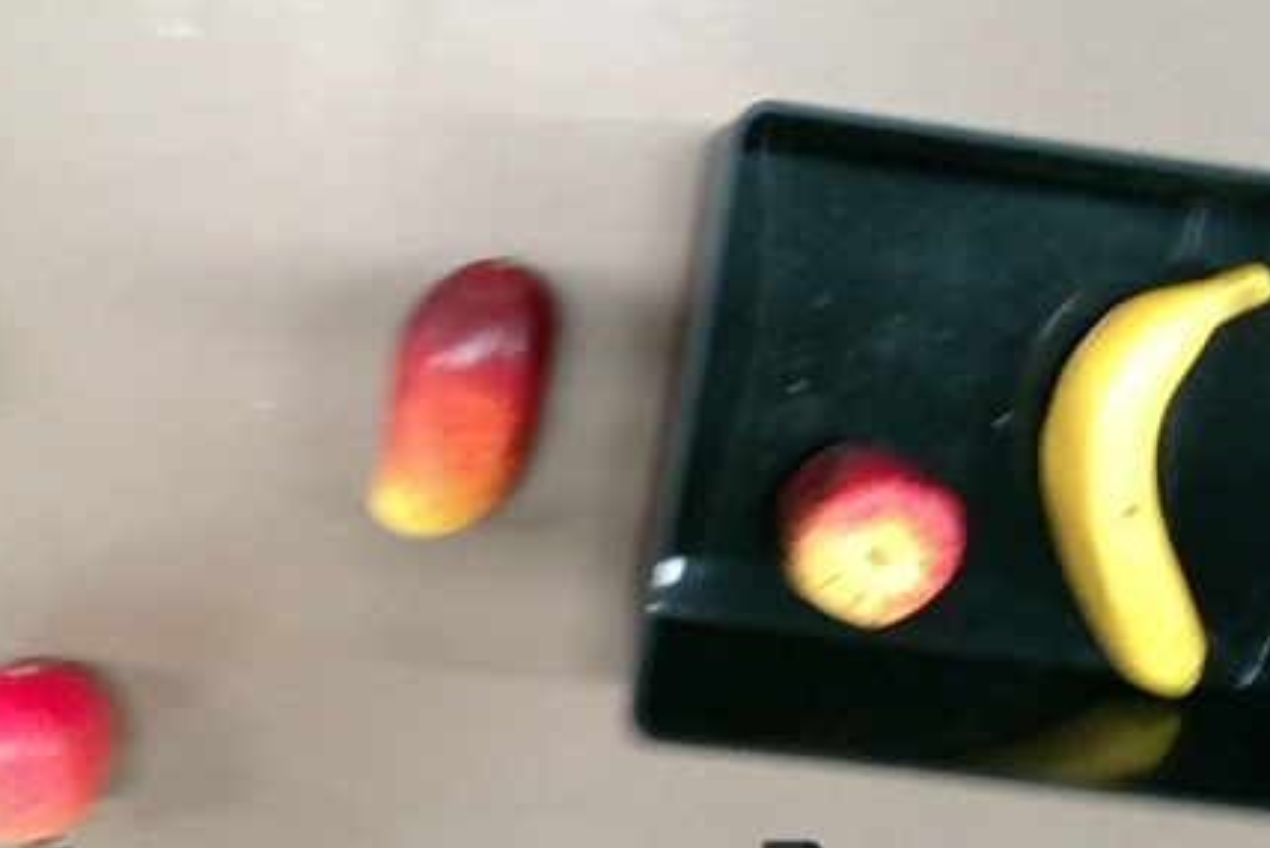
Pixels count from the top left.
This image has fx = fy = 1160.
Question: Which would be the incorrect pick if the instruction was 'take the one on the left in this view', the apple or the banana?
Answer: the banana

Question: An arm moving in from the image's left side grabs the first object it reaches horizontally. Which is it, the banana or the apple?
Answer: the apple

